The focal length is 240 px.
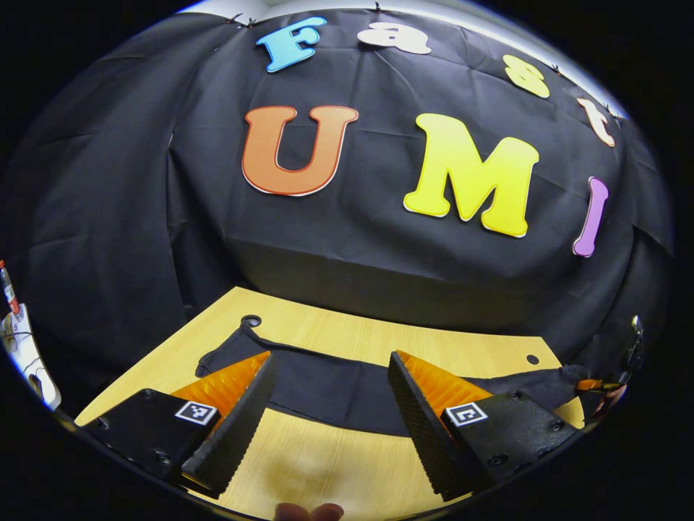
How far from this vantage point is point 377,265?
56.6 centimetres

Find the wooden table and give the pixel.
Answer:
(327, 469)

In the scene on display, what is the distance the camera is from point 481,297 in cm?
55.1

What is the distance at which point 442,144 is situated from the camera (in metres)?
0.439

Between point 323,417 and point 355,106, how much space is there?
72.1cm

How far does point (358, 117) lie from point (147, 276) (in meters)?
0.824

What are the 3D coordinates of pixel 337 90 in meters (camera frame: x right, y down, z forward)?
(-0.021, -0.473, 0.418)

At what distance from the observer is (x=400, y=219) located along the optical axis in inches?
20.42

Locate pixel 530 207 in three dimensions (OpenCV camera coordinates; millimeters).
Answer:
(476, -159, 443)

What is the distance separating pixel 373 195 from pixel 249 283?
0.480m

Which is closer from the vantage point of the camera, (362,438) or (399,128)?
(362,438)

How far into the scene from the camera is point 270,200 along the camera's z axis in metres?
0.541

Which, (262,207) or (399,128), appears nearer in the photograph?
(399,128)

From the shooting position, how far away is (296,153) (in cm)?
49.4

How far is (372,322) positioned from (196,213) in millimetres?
637

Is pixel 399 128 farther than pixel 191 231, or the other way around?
pixel 191 231

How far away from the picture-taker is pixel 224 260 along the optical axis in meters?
0.663

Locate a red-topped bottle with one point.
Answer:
(10, 291)

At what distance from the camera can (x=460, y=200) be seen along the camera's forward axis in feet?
1.577
